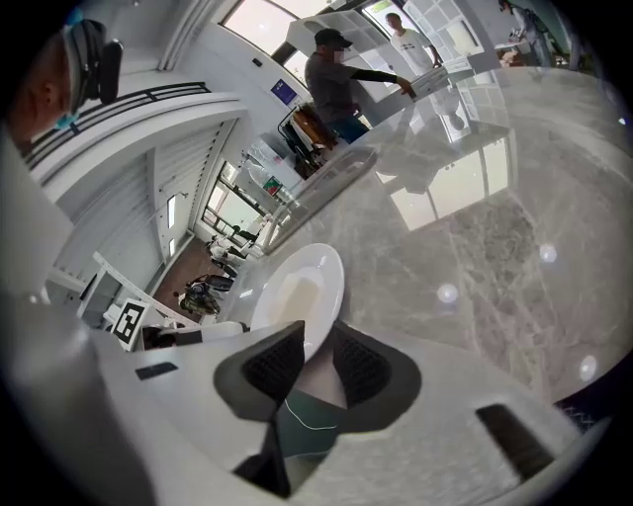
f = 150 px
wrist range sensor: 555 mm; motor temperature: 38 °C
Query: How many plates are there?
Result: One
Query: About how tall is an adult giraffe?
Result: About 5 metres
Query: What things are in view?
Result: A plate, a shiny counter, people, windows, hanging clothes, a railing and gripper fingers
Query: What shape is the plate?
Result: Round
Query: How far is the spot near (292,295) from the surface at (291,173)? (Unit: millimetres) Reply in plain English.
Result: The distance separating the spot near (292,295) and the surface at (291,173) is roughly 2963 mm.
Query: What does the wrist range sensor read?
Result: 555 mm
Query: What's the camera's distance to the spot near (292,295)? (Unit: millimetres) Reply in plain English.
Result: The range from the camera to the spot near (292,295) is 153 mm.
